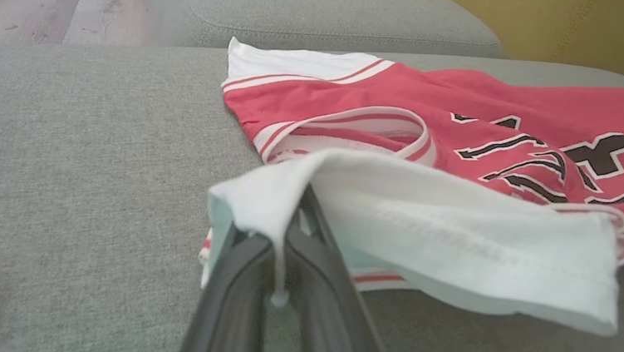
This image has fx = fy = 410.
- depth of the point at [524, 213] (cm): 12
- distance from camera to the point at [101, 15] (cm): 123
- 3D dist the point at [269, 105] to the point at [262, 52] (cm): 12
